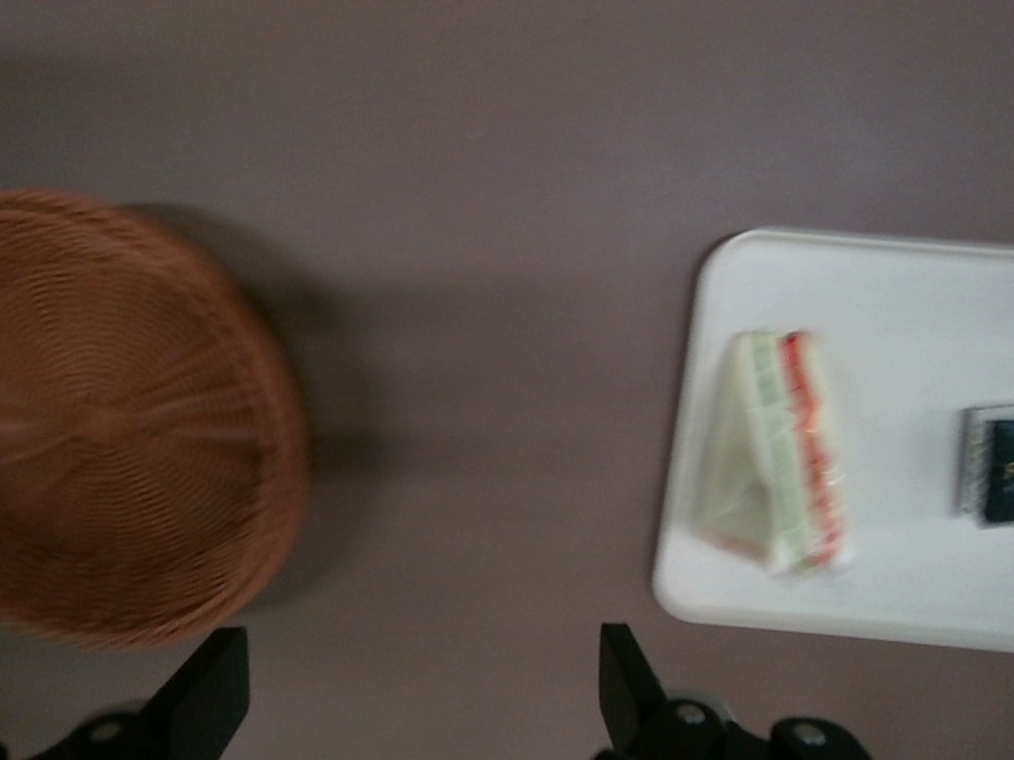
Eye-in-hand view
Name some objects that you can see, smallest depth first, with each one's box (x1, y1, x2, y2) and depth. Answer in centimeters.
- white plastic tray: [654, 230, 1014, 651], 37.9 cm
- wrapped sandwich: [697, 331, 846, 572], 40.7 cm
- brown wicker basket: [0, 192, 307, 646], 41.8 cm

